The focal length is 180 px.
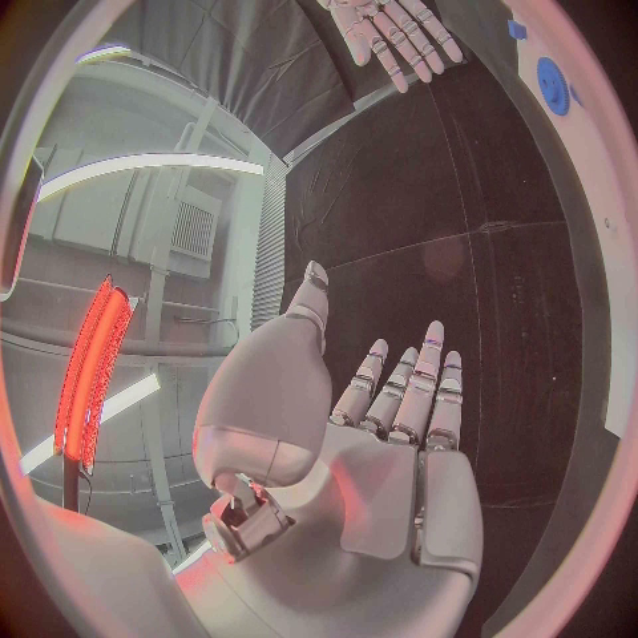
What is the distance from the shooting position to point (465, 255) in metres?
0.480

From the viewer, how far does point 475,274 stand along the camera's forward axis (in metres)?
0.458

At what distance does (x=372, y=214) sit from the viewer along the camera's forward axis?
0.742m

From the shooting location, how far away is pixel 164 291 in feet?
4.533

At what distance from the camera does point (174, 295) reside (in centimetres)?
150.0

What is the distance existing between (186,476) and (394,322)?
2.706m

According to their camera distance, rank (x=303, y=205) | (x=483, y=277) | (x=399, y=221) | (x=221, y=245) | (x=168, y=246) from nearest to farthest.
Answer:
(x=483, y=277) → (x=399, y=221) → (x=303, y=205) → (x=168, y=246) → (x=221, y=245)

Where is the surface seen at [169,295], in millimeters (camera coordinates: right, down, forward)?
(-1542, -214, 1432)

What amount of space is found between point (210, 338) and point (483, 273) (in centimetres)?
234.5

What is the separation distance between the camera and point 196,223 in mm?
1606

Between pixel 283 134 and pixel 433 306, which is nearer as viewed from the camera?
pixel 433 306

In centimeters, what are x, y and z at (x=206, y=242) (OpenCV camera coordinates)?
(-131.2, -72.4, 172.9)

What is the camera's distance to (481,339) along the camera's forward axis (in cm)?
43.7

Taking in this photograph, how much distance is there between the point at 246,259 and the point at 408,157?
59.04 inches

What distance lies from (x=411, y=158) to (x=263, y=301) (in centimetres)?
123.9

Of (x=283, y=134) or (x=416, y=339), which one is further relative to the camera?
(x=283, y=134)

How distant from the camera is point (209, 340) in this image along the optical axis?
6.037 feet

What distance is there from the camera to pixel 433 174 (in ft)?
1.777

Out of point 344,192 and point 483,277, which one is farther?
point 344,192

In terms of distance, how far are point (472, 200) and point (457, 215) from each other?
7.7 cm

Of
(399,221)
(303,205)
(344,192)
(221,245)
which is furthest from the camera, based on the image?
(221,245)

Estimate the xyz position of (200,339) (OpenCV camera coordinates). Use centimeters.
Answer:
(-136.1, 15.5, 173.8)

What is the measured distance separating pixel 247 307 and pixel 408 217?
139.8cm
